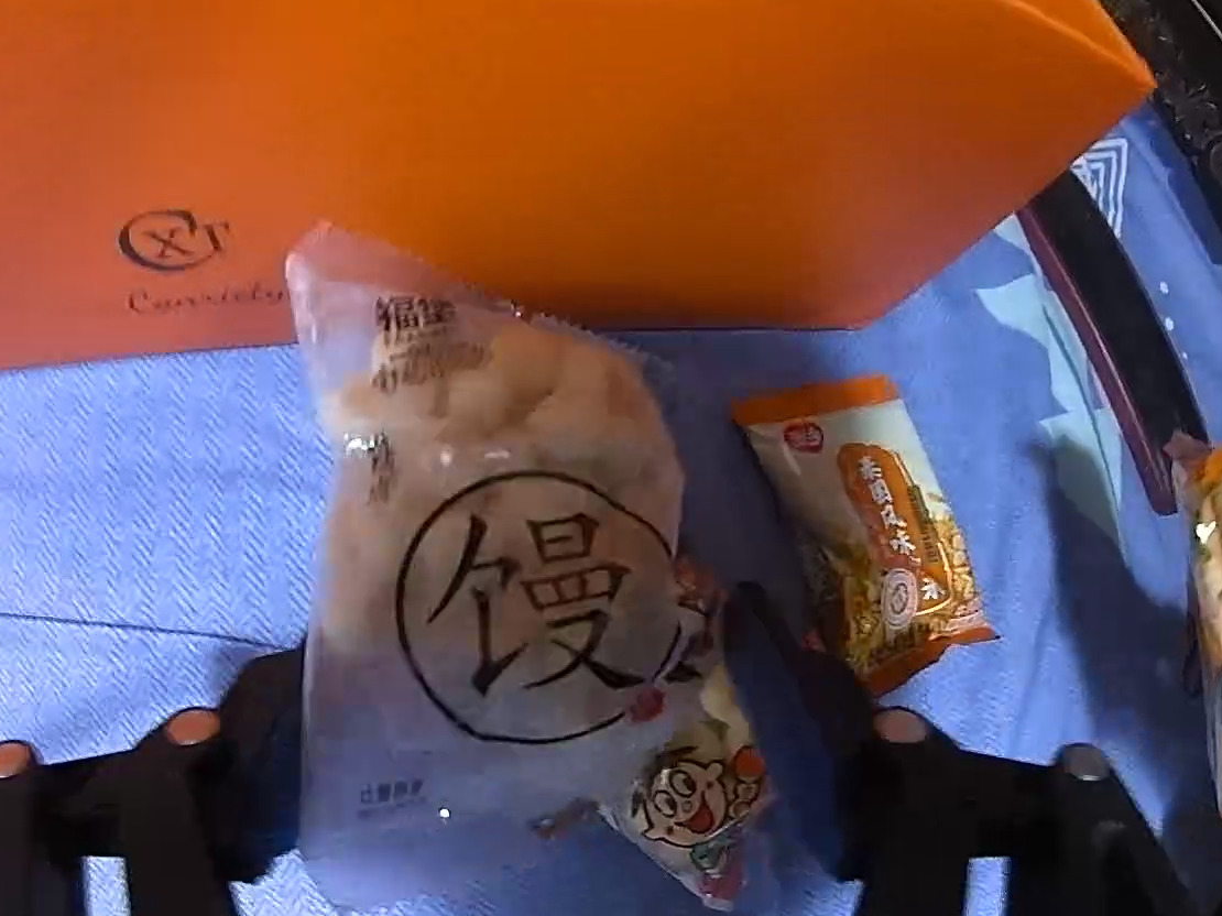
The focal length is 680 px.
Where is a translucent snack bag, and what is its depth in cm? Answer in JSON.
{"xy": [502, 632], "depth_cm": 8.9}
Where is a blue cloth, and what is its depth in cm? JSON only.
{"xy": [56, 563], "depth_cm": 12.4}
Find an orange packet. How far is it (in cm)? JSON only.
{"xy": [887, 563], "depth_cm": 14.3}
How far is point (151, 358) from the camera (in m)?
0.14
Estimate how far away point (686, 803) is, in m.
0.12
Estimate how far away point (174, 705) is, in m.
0.12
